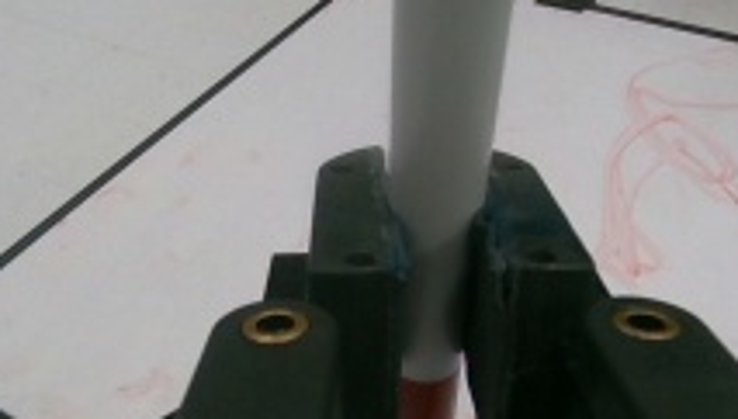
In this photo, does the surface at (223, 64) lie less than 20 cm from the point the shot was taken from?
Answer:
No
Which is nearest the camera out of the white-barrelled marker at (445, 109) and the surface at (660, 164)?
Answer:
Between the white-barrelled marker at (445, 109) and the surface at (660, 164), the one closer to the camera is the white-barrelled marker at (445, 109).
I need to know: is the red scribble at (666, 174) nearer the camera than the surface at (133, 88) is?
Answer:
Yes
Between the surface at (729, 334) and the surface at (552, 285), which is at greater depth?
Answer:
Comparing how far the surface at (729, 334) and the surface at (552, 285) are from the camera, the farther is the surface at (729, 334).
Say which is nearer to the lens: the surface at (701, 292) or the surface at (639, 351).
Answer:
Of the surface at (701, 292) and the surface at (639, 351), the shallower in depth is the surface at (639, 351).
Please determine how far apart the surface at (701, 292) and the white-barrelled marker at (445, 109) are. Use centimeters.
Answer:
The surface at (701, 292) and the white-barrelled marker at (445, 109) are 10.4 cm apart.
